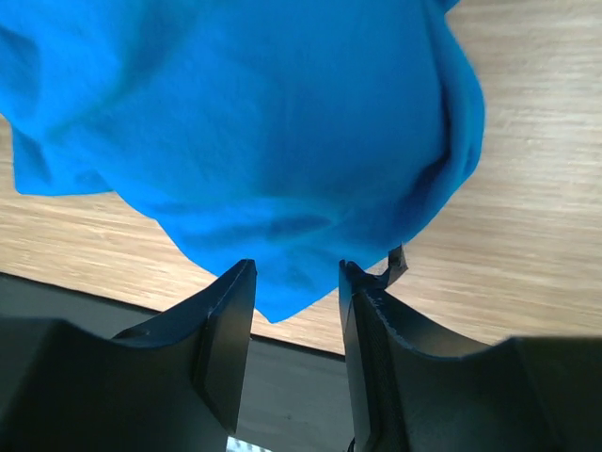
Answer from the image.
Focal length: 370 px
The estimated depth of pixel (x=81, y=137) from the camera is 0.171 metres.
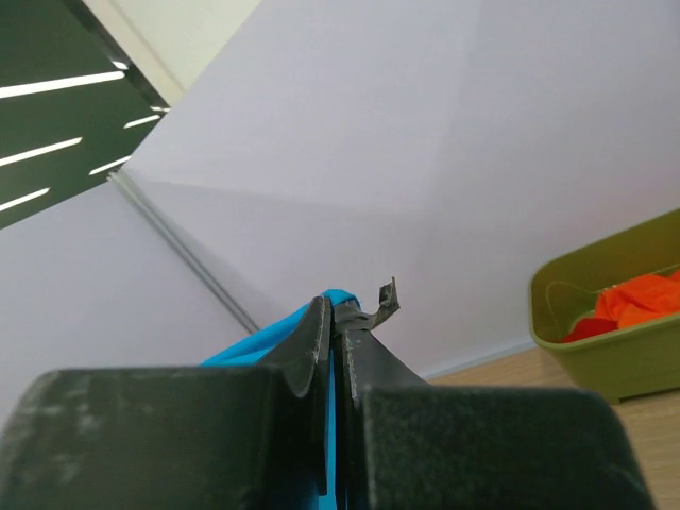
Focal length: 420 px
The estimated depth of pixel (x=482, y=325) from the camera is 0.994 metres.
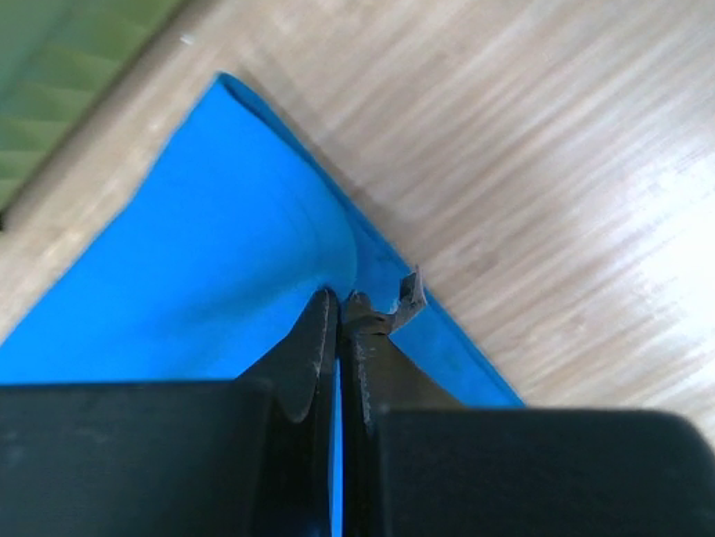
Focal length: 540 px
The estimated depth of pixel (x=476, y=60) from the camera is 0.174 metres.
